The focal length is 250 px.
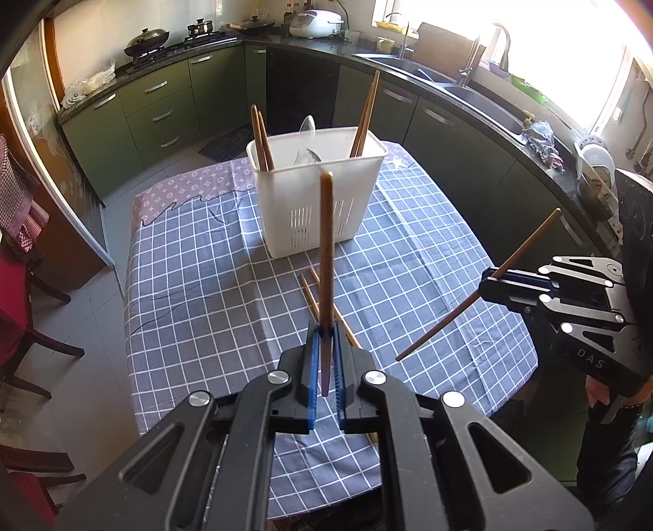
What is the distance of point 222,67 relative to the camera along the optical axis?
1.155 meters

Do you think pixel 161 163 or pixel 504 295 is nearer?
pixel 504 295

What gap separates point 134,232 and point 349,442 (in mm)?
467

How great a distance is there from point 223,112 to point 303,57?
0.848 metres

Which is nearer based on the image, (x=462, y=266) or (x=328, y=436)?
(x=328, y=436)

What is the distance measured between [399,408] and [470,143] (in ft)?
2.924

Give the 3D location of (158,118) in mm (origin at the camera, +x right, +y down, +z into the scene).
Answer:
(-1063, -952, 1131)

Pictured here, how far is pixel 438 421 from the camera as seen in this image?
6.2 centimetres

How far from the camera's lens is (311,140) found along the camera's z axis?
0.835 ft

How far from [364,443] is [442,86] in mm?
1118

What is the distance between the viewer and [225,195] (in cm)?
40.3

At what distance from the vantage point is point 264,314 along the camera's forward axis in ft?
1.007

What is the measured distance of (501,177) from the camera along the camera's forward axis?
2.110ft

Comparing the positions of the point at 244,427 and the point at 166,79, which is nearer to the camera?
the point at 244,427

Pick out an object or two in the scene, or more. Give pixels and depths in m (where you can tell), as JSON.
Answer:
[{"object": "table", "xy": [196, 261], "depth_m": 0.334}, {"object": "chopstick", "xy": [325, 261], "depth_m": 0.109}, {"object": "white utensil bin", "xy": [316, 200]}]

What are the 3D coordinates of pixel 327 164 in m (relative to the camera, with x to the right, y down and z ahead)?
(0.003, -0.099, 0.228)

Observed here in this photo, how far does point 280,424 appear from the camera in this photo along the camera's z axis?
67 millimetres

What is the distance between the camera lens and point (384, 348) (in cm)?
29.9
